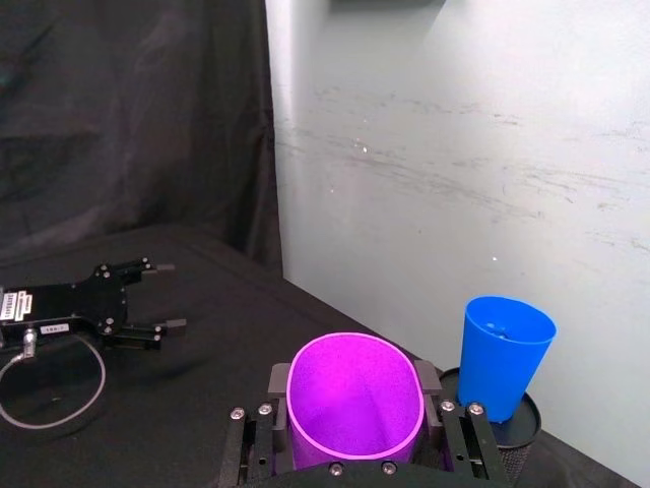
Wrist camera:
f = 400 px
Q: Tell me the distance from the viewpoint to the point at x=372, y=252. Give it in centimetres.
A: 92.3 centimetres
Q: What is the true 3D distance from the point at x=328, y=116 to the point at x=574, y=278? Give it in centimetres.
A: 59.0 centimetres
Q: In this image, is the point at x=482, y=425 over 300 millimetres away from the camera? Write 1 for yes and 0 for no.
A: 0
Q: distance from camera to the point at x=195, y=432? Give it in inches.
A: 15.4 inches
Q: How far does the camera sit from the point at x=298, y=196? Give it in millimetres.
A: 1054 millimetres
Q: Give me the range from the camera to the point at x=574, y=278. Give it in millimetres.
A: 637 millimetres
